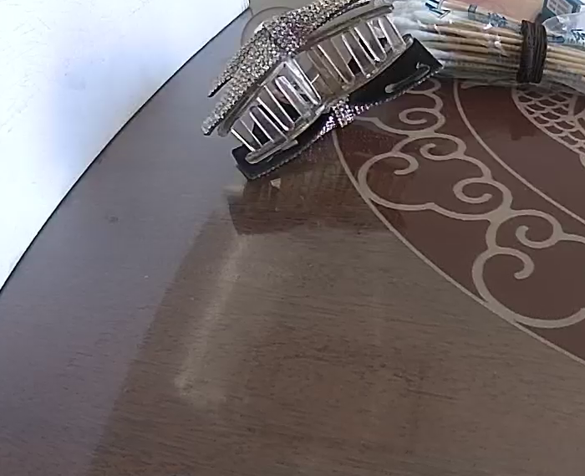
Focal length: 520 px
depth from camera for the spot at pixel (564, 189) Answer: The spot at pixel (564, 189) sits about 6.5 in away.
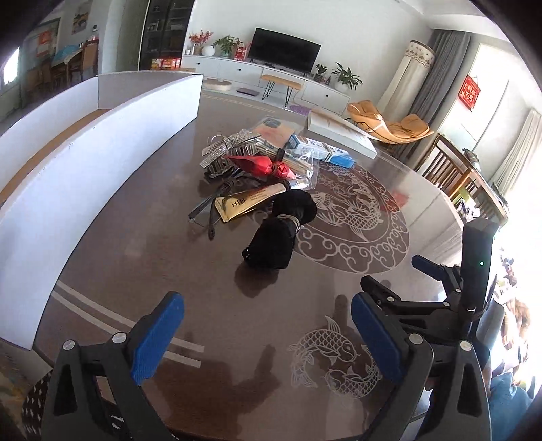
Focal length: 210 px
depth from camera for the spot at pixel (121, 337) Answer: The spot at pixel (121, 337) sits about 2.5 in away.
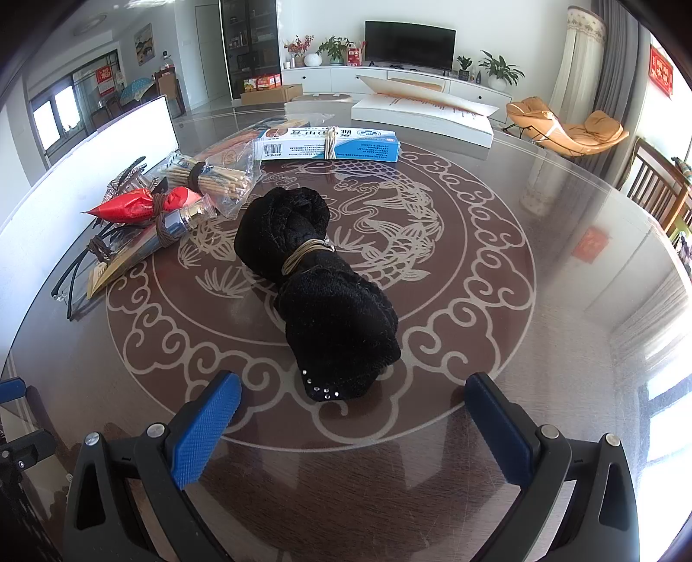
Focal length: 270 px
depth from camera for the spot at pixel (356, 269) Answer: The spot at pixel (356, 269) sits about 6.0 in away.
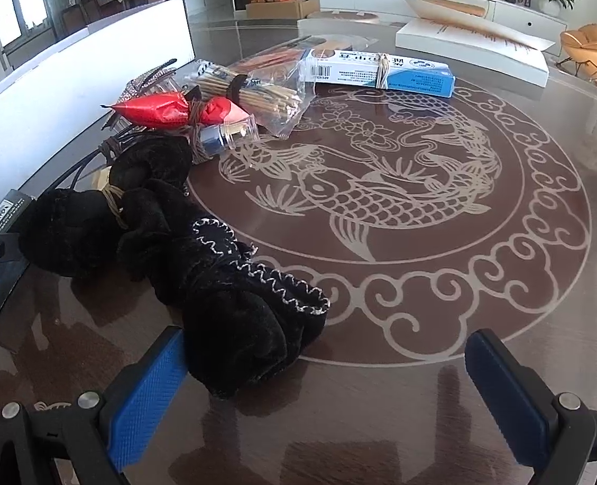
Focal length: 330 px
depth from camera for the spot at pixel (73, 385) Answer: The spot at pixel (73, 385) sits about 4.8 in away.
